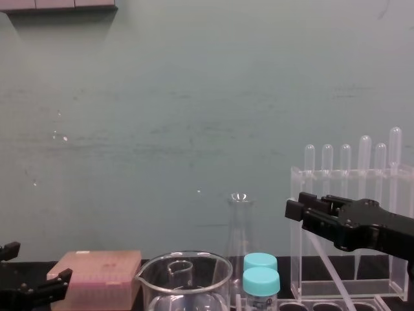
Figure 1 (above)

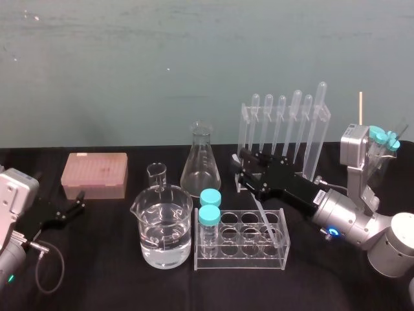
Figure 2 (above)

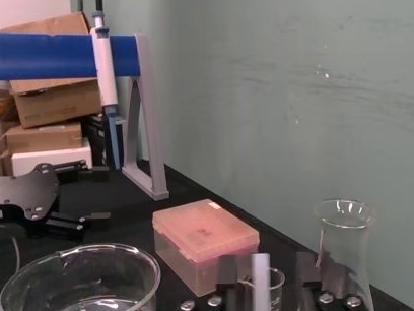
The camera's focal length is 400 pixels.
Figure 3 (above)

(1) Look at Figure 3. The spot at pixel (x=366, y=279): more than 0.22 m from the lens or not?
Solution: yes
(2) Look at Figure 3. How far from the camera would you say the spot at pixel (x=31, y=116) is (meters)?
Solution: It's 1.826 m away.
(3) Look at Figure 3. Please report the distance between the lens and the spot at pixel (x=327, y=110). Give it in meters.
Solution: 0.807 m, roughly.
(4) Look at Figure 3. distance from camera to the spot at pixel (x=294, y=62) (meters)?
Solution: The depth is 0.866 m.
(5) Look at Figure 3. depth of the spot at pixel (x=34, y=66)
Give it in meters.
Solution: Looks like 0.596 m.
